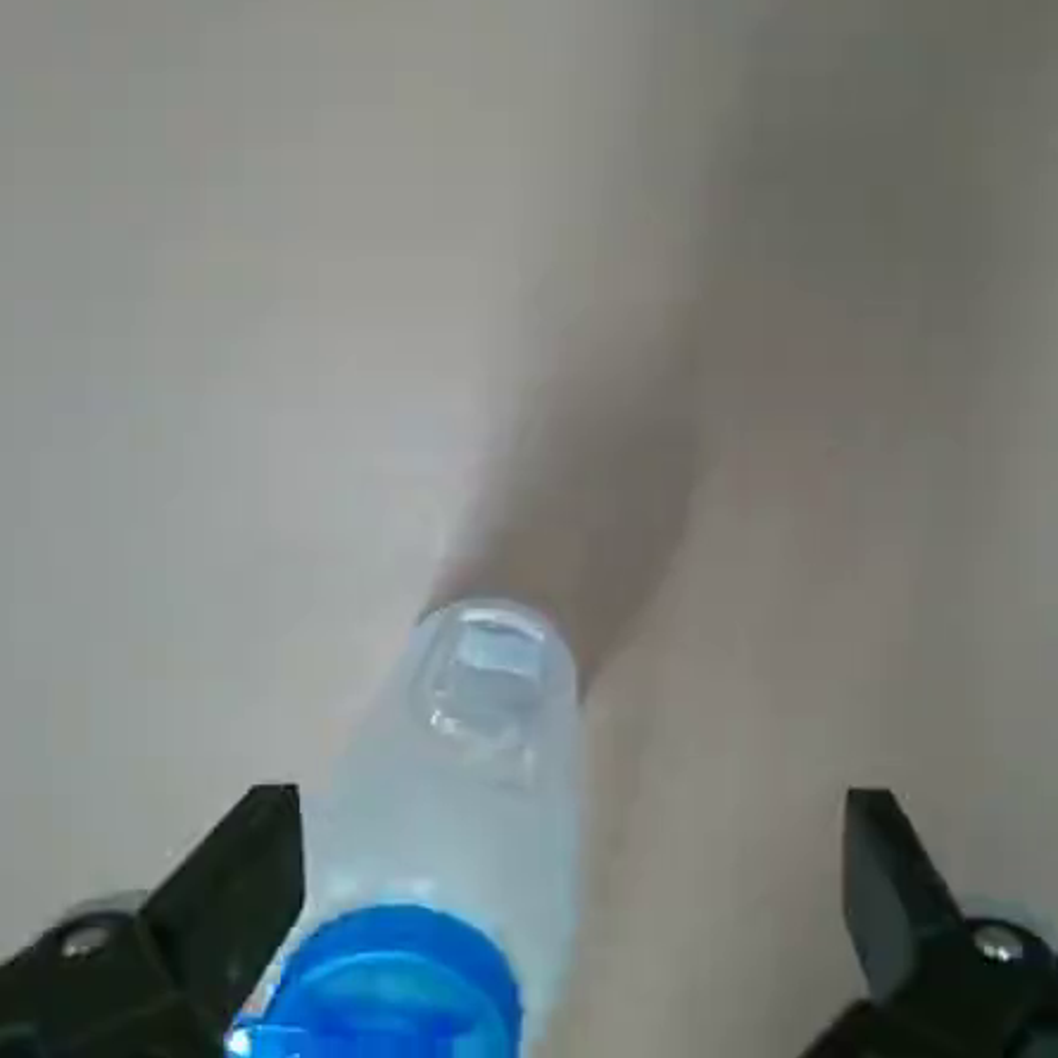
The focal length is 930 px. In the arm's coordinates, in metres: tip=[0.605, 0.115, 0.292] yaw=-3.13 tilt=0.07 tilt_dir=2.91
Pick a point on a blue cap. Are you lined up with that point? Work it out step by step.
Blue cap: pixel (393, 983)
Spot straight below the gripper: (577, 522)
Gap right in the picture ≈ -0.045 m
Gap up in the picture ≈ -0.070 m
Picture right, in the arm's axes = (cos(yaw), sin(yaw)) = (cos(-3.13), sin(-3.13)) = (-1.000, -0.012)
Picture up, in the arm's axes = (-sin(yaw), cos(yaw)) = (0.012, -1.000)
Move = gap right · picture right + gap up · picture up = -0.045 · (-1.000, -0.012) + (-0.070) · (0.012, -1.000) = (0.044, 0.071) m
Target = tip + move = (0.605, 0.115) + (0.044, 0.071) = (0.649, 0.186) m
Length of the move = √(0.044² + 0.071²) = 0.084 m
Lined up (within 0.02 m)? 0.084 ≥ 0.02, so no
